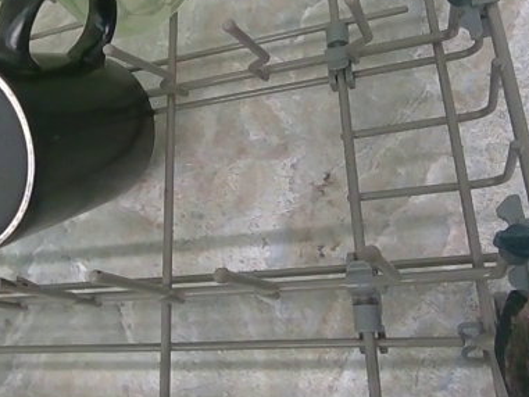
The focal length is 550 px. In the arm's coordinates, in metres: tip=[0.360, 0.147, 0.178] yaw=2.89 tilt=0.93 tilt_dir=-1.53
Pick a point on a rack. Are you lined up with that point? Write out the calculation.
Rack: pixel (357, 275)
Where the gripper would land if lowered vertically: (358, 346)
Gap right in the picture ≈ 0.004 m
Gap up in the picture ≈ 0.026 m
Picture right, in the arm's axes = (cos(yaw), sin(yaw)) = (cos(2.89), sin(2.89)) = (-0.969, 0.249)
Picture up, in the arm's axes = (-sin(yaw), cos(yaw)) = (-0.249, -0.969)
Move = gap right × picture right + gap up × picture up = 0.004 × (-0.969, 0.249) + 0.026 × (-0.249, -0.969) = (-0.010, -0.024) m
Target = tip + move = (0.360, 0.147) + (-0.010, -0.024) = (0.350, 0.123) m
Length of the move = √((-0.010)² + (-0.024)²) = 0.026 m
Lined up (within 0.02 m)? 0.026 ≥ 0.02, so no
